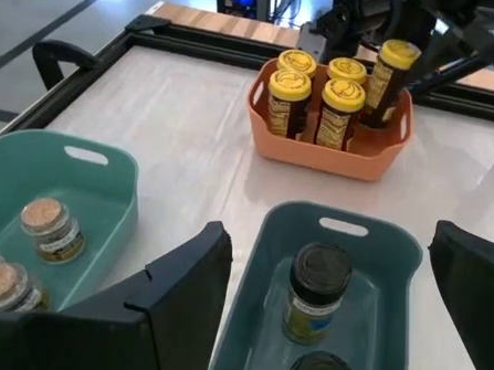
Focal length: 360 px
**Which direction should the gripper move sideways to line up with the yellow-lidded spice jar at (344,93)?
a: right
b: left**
a

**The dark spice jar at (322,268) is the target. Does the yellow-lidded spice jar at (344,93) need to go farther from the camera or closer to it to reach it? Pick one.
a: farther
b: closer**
b

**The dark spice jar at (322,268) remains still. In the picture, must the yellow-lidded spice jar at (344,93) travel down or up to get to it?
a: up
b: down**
b

